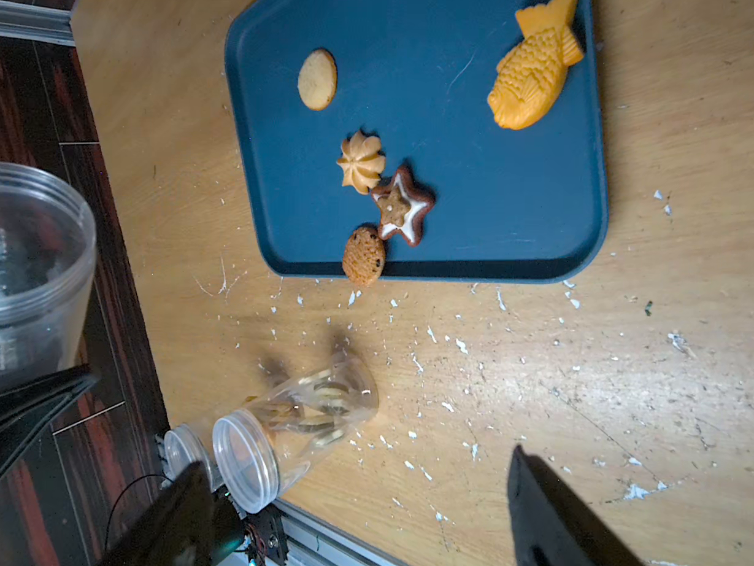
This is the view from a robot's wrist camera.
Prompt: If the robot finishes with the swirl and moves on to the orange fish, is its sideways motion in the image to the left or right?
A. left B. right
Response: B. right

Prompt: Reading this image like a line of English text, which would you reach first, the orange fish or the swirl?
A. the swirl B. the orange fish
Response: A. the swirl

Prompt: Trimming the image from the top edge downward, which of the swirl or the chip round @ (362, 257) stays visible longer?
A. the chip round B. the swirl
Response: A. the chip round

